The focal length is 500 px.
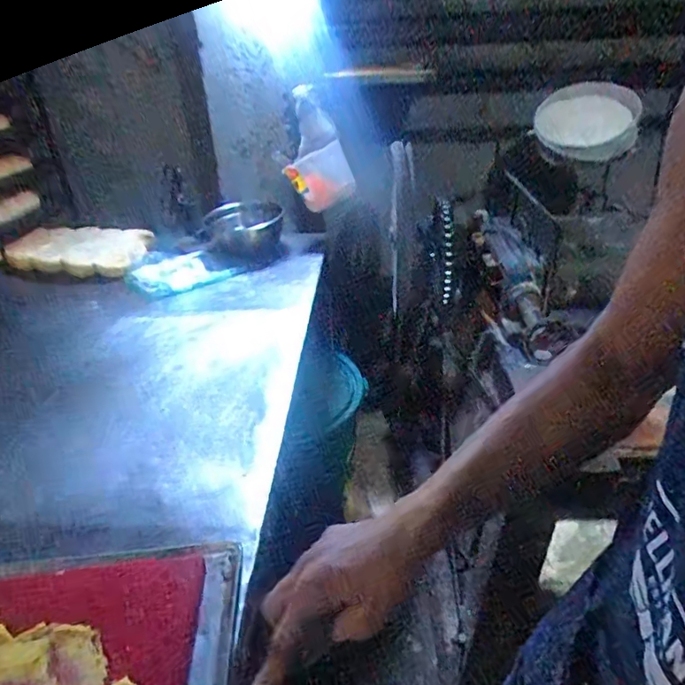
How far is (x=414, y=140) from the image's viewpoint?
112.8 cm

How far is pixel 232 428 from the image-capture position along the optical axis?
728 mm

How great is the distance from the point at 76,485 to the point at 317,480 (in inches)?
27.01

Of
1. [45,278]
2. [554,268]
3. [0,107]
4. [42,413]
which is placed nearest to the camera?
[42,413]

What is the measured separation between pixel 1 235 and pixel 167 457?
44.46 inches

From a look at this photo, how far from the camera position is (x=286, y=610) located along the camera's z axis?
1.196 ft

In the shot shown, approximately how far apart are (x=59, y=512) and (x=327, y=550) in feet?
1.25

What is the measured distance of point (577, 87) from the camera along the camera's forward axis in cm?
112.8

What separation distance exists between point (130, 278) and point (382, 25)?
2.605ft

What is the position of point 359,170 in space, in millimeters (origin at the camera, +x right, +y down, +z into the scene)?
(45, -452, 1311)

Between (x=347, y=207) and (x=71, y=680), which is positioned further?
(x=347, y=207)

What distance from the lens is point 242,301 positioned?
3.613ft

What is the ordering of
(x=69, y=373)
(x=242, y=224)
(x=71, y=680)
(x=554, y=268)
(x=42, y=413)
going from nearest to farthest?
(x=71, y=680) → (x=42, y=413) → (x=69, y=373) → (x=554, y=268) → (x=242, y=224)

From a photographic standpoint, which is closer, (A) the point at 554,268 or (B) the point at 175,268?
(A) the point at 554,268

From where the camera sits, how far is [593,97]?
1.09 metres

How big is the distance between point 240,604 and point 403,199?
92.6 centimetres

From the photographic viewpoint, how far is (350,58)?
1.03m

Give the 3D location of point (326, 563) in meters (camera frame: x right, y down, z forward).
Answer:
(-0.012, 0.163, 0.369)

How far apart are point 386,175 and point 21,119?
0.87 meters

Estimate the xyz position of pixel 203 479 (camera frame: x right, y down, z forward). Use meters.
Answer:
(-0.177, 0.175, 0.638)

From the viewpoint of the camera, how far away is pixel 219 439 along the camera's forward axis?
0.71 m

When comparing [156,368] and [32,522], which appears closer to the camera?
[32,522]

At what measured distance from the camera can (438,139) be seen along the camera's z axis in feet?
3.91
